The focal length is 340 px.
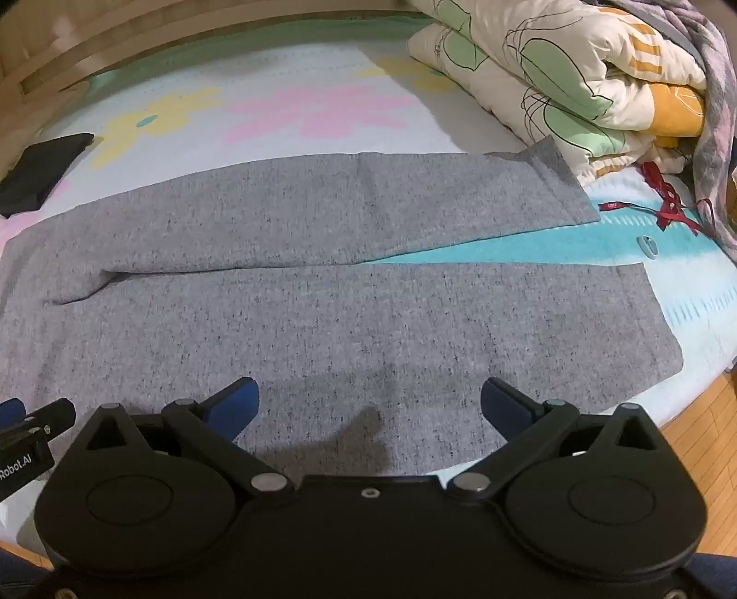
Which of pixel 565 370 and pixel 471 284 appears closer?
pixel 565 370

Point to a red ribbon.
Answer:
[667, 202]

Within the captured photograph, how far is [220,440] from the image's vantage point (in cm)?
6.8

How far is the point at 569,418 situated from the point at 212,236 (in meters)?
0.310

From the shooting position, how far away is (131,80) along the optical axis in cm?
66.1

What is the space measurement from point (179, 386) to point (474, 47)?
1.904 ft

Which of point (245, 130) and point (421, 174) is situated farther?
point (245, 130)

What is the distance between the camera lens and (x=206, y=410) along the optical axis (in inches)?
3.57

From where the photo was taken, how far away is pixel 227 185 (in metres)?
0.342

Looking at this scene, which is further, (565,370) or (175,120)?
(175,120)

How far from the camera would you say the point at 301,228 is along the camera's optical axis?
0.984ft

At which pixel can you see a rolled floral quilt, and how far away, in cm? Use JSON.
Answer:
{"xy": [575, 78], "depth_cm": 25.1}

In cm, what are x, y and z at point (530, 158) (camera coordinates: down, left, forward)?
(-18.5, -20.5, 38.3)

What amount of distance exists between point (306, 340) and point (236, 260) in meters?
0.100

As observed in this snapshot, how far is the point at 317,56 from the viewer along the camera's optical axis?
63.0 centimetres

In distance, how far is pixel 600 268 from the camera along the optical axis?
10.84 inches

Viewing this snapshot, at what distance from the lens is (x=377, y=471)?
0.183 m

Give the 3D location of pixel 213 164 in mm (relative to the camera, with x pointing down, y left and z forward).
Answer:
(-172, 199, 376)

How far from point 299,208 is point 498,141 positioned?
0.289m
